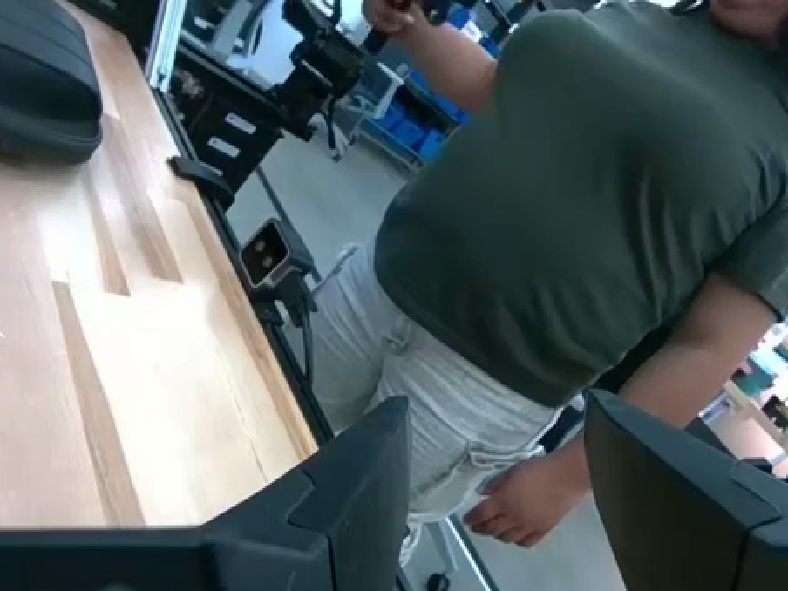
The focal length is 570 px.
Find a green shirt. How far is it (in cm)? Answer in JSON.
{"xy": [649, 171], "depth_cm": 50.6}
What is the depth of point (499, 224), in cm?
54.4
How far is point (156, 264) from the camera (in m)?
0.359
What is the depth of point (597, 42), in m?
0.538
